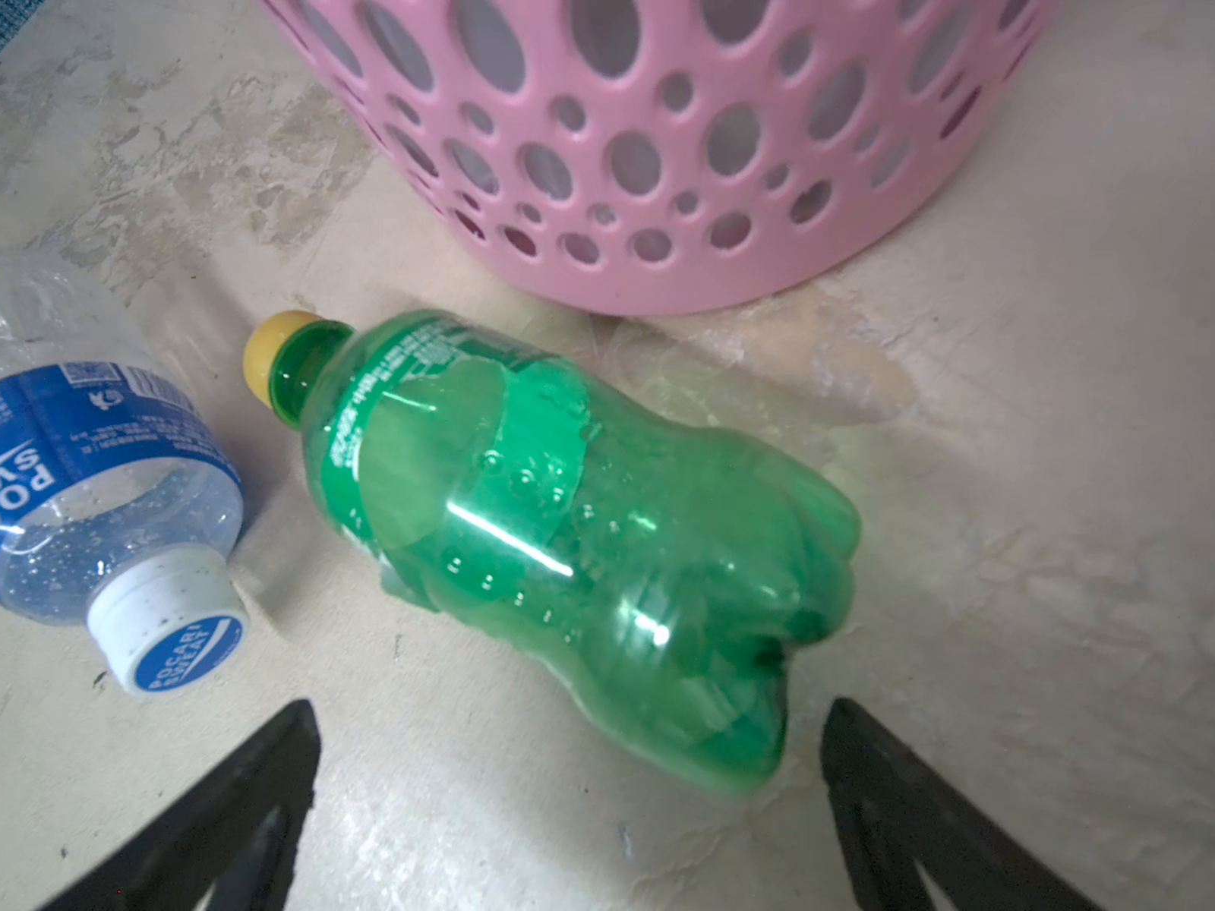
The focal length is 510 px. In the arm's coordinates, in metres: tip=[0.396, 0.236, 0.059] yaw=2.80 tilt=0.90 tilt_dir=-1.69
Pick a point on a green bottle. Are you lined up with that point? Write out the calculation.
Green bottle: pixel (611, 586)
Spot straight below the gripper: (607, 727)
Gap right in the image ≈ 0.014 m
Gap up in the image ≈ 0.023 m
Image right, in the arm's axes = (cos(yaw), sin(yaw)) = (cos(2.80), sin(2.80)) = (-0.942, 0.335)
Image up, in the arm's axes = (-sin(yaw), cos(yaw)) = (-0.335, -0.942)
Move = gap right · image right + gap up · image up = 0.014 · (-0.942, 0.335) + 0.023 · (-0.335, -0.942) = (-0.021, -0.017) m
Goal = tip + move = (0.396, 0.236) + (-0.021, -0.017) = (0.375, 0.219) m
Distance to move = √((-0.021)² + (-0.017)²) = 0.027 m
Lined up (within 0.02 m)? 0.027 ≥ 0.02, so no
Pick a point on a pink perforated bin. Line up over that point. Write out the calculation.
Pink perforated bin: pixel (662, 156)
Spot straight below the gripper: (607, 727)
Gap right in the image ≈ 0.029 m
Gap up in the image ≈ 0.093 m
Image right, in the arm's axes = (cos(yaw), sin(yaw)) = (cos(2.80), sin(2.80)) = (-0.942, 0.335)
Image up, in the arm's axes = (-sin(yaw), cos(yaw)) = (-0.335, -0.942)
Move = gap right · image right + gap up · image up = 0.029 · (-0.942, 0.335) + 0.093 · (-0.335, -0.942) = (-0.058, -0.078) m
Goal = tip + move = (0.396, 0.236) + (-0.058, -0.078) = (0.338, 0.158) m
Distance to move = √((-0.058)² + (-0.078)²) = 0.097 m
Already lined up (within 0.02 m)? 0.097 ≥ 0.02, so no
